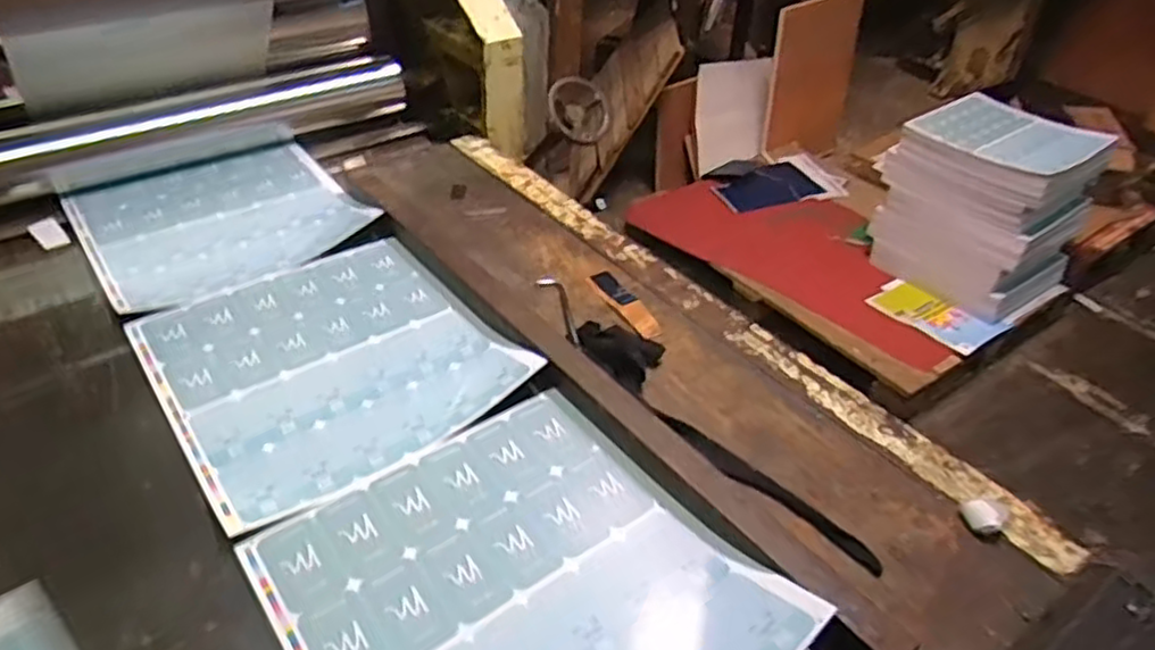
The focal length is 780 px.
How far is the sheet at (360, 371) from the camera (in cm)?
90.5
